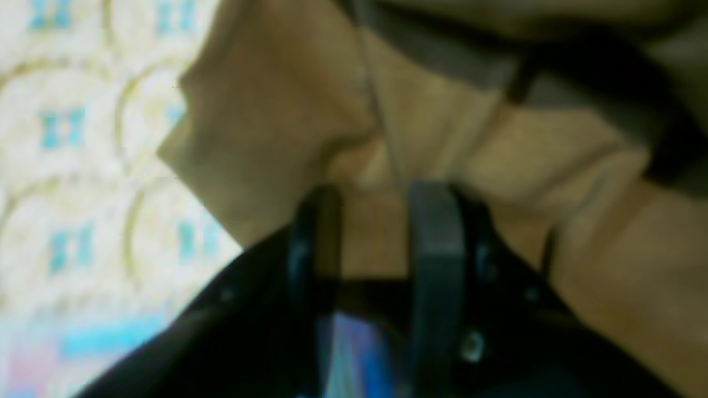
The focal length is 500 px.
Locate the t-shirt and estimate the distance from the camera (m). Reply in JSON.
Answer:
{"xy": [622, 94], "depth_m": 0.132}

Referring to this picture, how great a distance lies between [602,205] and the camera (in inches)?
4.96

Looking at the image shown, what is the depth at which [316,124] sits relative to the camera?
0.128 metres

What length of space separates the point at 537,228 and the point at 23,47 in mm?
138

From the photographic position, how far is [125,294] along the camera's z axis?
0.122m

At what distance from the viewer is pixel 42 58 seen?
0.136 meters

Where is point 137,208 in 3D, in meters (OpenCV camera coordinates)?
(-0.053, 0.003, 0.128)

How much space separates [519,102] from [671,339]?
72 millimetres

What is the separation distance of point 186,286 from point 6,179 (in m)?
0.049

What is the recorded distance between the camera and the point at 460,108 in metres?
0.131

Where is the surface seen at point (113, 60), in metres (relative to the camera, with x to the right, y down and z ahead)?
(-0.061, -0.035, 0.138)

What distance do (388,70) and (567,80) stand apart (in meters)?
0.048

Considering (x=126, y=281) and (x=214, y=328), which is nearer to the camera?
(x=214, y=328)

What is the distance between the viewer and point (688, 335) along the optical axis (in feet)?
0.383

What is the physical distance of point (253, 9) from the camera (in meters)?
0.134

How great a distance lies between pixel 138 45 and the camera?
0.139m

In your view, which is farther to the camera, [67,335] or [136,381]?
[67,335]
